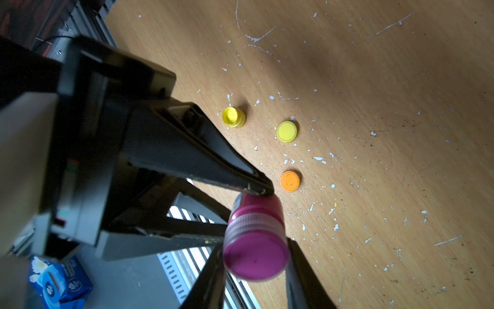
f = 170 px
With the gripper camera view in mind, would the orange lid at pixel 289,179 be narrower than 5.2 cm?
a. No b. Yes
b. Yes

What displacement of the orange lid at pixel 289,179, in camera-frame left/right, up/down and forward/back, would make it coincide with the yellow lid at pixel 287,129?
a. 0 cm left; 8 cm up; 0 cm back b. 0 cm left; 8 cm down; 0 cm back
a. 0 cm left; 8 cm up; 0 cm back

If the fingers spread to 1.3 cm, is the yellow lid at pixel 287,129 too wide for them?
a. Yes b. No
a. Yes

